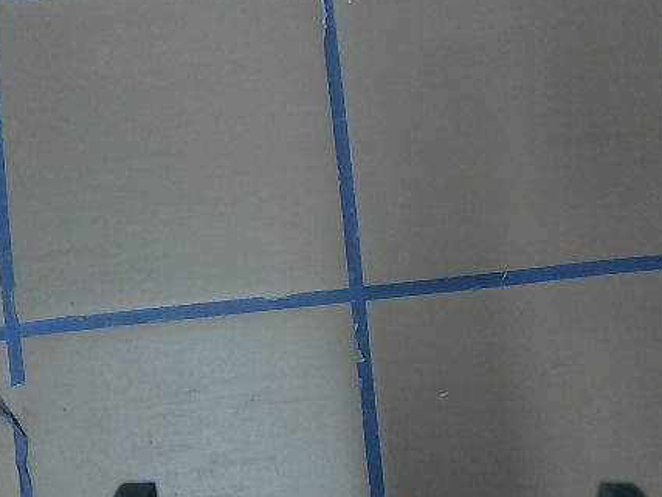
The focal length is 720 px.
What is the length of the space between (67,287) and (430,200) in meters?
0.257

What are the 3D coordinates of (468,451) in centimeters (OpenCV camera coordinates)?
(9.3, 13.7, 48.8)

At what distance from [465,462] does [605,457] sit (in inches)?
3.69

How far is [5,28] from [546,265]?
410mm

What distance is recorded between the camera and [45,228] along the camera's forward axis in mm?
493

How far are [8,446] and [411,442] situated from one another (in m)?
0.276

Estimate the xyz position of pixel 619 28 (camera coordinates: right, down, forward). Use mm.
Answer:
(197, -151, 492)

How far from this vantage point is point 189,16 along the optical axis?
495 mm

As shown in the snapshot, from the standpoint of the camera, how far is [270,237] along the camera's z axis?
492mm

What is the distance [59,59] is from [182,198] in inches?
5.14

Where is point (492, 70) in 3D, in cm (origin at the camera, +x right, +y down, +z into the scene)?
(11.1, -12.2, 49.2)

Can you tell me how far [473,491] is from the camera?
48.8 cm

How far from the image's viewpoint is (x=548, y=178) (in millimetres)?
491

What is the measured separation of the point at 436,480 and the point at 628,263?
0.645 ft

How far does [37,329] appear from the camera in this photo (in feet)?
1.616

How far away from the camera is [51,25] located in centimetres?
49.6

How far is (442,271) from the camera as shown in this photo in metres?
0.491

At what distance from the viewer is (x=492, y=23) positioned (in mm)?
493
